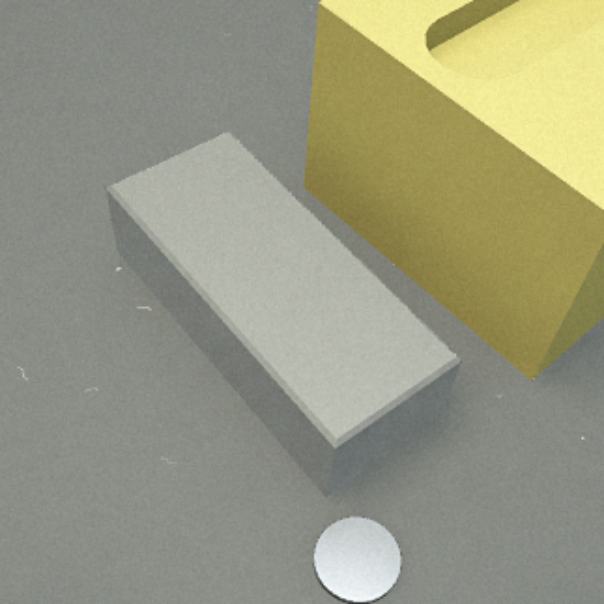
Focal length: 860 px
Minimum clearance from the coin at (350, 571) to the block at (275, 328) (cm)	0.6 cm
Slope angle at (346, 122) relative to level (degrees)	90°
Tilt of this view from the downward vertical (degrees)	37°
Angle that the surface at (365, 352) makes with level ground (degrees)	0°
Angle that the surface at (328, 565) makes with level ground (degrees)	1°
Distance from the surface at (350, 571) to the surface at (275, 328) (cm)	5.4 cm
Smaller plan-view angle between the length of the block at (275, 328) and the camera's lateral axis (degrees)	52°
